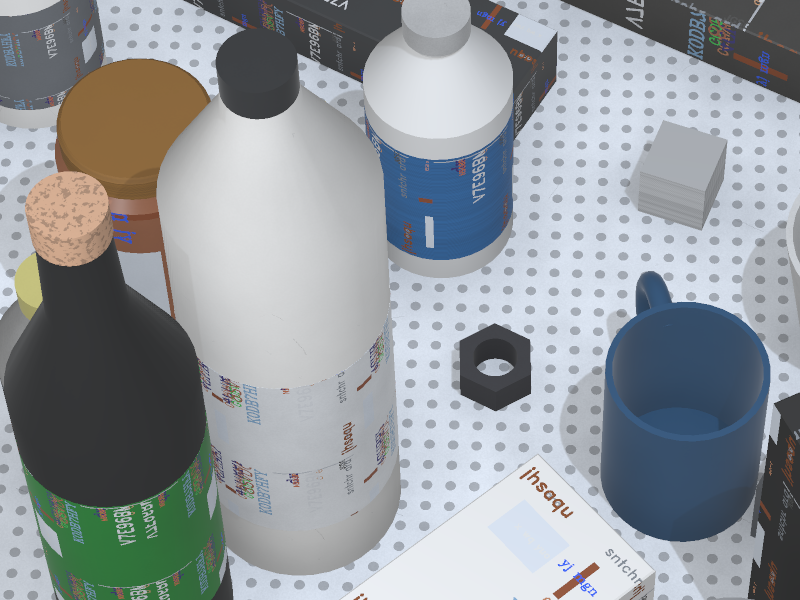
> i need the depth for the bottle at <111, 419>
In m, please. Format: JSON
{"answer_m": 1.19}
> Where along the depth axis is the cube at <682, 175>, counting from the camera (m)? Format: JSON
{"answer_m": 1.46}
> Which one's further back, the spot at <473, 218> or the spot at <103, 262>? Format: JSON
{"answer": "spot at <473, 218>"}
